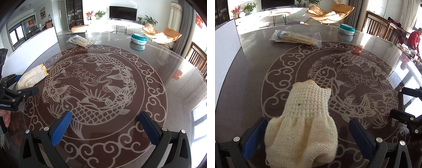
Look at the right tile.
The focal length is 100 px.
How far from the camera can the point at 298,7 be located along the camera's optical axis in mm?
1940

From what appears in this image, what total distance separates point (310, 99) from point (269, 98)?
70 millimetres

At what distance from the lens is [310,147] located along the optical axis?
0.204 feet

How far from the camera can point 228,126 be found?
0.08 metres

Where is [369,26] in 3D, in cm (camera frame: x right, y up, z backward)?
(124.4, 137.6, -180.3)

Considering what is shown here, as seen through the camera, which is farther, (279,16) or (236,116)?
(279,16)

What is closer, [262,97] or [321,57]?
[262,97]

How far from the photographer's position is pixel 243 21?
1.59 m

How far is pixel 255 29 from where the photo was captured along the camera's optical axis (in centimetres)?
178.1

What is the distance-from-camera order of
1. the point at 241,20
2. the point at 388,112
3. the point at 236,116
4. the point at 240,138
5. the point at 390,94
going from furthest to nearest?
the point at 241,20 → the point at 390,94 → the point at 388,112 → the point at 236,116 → the point at 240,138

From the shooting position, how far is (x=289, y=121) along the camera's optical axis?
0.08m

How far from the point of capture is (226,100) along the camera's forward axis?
10.9 cm

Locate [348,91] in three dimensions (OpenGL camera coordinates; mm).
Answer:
(50, -12, -161)

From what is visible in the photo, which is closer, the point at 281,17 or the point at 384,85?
the point at 384,85

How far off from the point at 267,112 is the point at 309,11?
1.95m

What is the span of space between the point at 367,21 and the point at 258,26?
8.970 feet

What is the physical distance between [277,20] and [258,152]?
2.69 meters

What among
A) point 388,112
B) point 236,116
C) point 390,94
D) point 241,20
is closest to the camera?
point 236,116

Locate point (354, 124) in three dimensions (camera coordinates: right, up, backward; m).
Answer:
(0.040, -0.043, -0.096)

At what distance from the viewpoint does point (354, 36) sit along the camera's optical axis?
1.254 ft

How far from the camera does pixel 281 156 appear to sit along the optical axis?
58 mm

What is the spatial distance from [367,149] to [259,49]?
293 mm
